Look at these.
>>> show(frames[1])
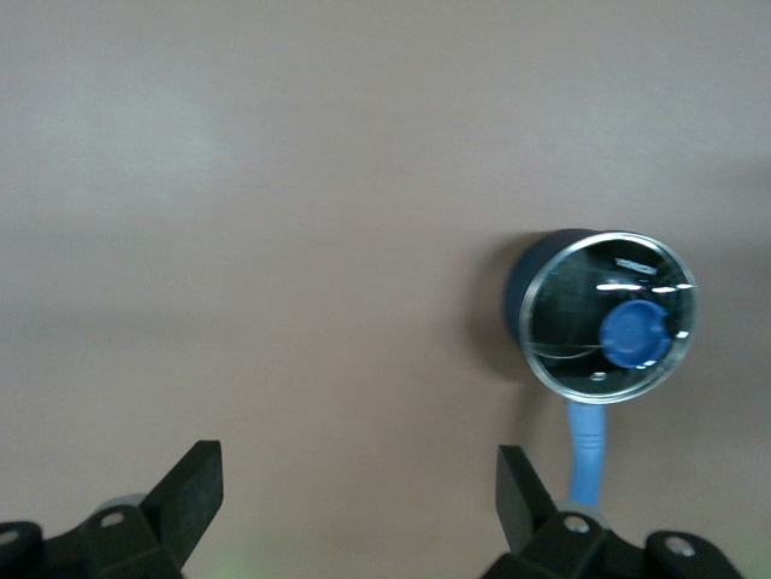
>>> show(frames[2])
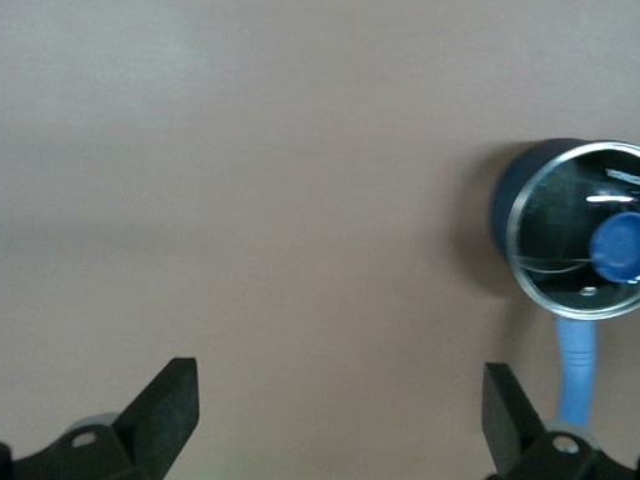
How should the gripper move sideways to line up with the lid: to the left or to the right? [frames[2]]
right
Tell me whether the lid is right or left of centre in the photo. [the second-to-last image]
right
